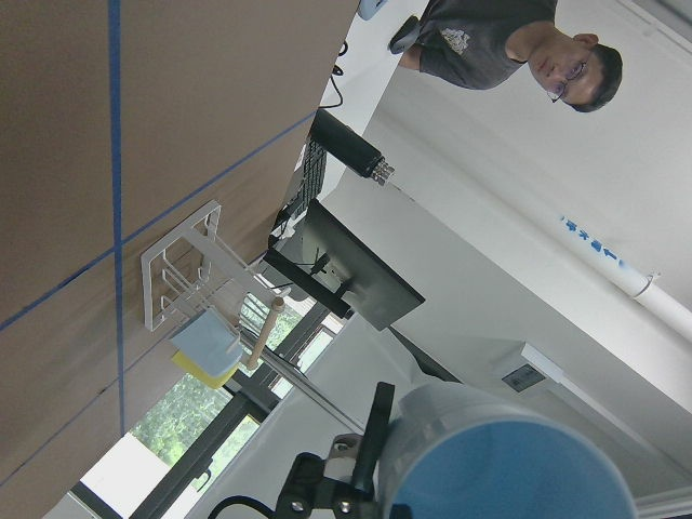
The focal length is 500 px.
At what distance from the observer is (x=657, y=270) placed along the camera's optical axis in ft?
8.878

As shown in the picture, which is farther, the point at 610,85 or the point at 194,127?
the point at 610,85

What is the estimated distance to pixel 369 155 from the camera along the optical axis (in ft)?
3.600

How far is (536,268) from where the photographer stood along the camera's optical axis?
2.467 meters

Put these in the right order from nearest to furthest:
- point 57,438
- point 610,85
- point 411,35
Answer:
1. point 57,438
2. point 411,35
3. point 610,85

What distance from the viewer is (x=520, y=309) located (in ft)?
8.191

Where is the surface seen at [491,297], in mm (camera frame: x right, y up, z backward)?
(735, -180, -2550)

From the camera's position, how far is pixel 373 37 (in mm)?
1127

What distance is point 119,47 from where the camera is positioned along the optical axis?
0.365 m

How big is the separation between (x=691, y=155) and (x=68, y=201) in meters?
2.664

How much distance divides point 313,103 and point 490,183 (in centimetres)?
198.5

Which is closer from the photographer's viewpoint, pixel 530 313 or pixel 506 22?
pixel 506 22

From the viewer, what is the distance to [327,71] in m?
0.739

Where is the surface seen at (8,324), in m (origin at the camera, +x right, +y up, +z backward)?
(-0.324, -0.060, -0.479)

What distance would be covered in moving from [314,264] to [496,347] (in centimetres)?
173.7

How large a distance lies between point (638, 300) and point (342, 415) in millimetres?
1847

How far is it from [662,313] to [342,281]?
6.399 ft

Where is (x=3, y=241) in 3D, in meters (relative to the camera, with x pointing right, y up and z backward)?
(-0.272, 0.017, -0.398)

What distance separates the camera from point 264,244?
109.6cm

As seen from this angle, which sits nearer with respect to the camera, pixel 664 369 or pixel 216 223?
pixel 216 223

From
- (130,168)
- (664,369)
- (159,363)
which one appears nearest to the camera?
(130,168)

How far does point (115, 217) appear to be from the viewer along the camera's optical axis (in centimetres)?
51.6

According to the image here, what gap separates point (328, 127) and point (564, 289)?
1.799m
